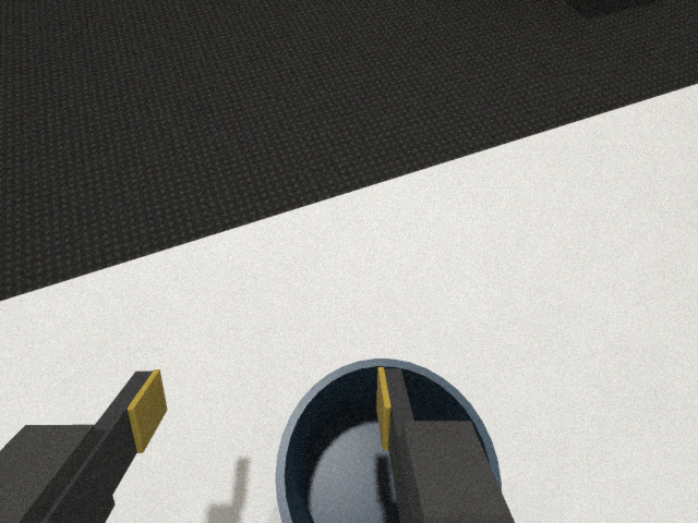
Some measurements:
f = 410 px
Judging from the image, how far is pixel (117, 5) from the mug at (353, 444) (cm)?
209 cm
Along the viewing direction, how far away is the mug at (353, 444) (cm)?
22 cm
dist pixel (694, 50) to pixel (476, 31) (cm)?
82 cm
